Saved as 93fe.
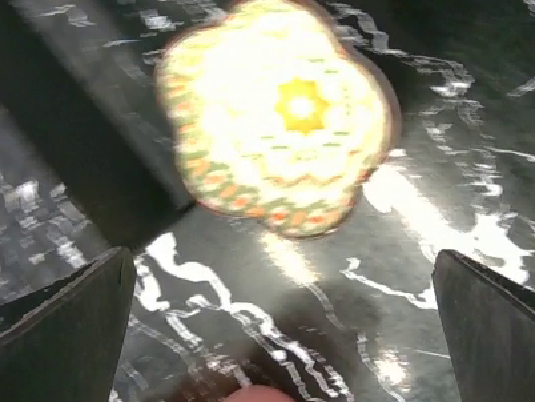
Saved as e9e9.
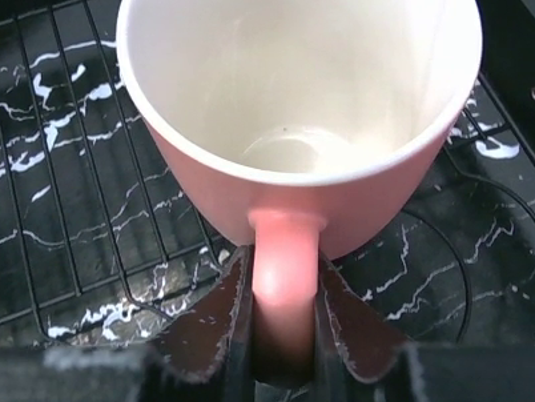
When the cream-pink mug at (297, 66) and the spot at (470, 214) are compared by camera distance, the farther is the spot at (470, 214).
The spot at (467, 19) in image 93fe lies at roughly 7.6 inches from the camera.
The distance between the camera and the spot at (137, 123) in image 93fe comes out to 11.3 inches.
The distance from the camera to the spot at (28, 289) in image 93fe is 15.9 inches.
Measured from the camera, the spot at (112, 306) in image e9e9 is 8.9 inches away.
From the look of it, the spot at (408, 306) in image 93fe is 10.1 inches from the camera.
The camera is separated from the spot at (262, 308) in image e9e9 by 4.1 inches.
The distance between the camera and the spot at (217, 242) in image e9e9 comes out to 9.2 inches.
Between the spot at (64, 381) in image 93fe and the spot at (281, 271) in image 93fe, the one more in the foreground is the spot at (64, 381) in image 93fe.
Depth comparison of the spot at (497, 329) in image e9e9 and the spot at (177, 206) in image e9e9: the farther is the spot at (177, 206) in image e9e9.
